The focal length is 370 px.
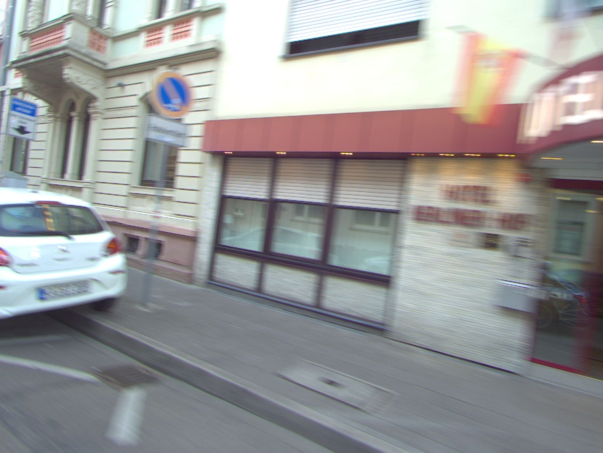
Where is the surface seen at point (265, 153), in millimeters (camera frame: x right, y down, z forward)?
(-641, -1235, 6584)

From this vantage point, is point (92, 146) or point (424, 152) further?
point (92, 146)

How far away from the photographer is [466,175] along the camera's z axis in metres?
4.88

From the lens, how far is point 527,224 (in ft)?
14.7

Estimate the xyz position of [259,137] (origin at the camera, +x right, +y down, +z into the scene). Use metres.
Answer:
(-0.72, -1.47, 6.45)

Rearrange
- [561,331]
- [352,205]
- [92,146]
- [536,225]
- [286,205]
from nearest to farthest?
[536,225]
[352,205]
[286,205]
[561,331]
[92,146]

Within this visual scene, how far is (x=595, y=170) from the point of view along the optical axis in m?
4.18

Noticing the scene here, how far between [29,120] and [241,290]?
5595mm

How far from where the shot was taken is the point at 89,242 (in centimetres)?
437

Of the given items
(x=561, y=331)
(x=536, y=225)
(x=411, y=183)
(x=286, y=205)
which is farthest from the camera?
(x=561, y=331)

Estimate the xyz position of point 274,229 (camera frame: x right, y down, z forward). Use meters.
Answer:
(-0.48, 0.06, 6.62)

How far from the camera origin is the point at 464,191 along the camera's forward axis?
15.9 ft

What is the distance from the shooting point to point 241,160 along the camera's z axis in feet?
23.2

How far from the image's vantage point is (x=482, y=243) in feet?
15.3

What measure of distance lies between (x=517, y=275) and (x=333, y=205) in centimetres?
272

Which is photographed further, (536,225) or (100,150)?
(100,150)

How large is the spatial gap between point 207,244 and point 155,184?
7.94 feet

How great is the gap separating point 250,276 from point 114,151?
512 centimetres

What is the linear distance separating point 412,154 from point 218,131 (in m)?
3.68

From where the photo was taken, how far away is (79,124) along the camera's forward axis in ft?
33.9

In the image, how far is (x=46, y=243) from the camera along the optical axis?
399 cm

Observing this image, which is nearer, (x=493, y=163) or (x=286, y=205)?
(x=493, y=163)

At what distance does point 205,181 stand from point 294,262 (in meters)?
2.63
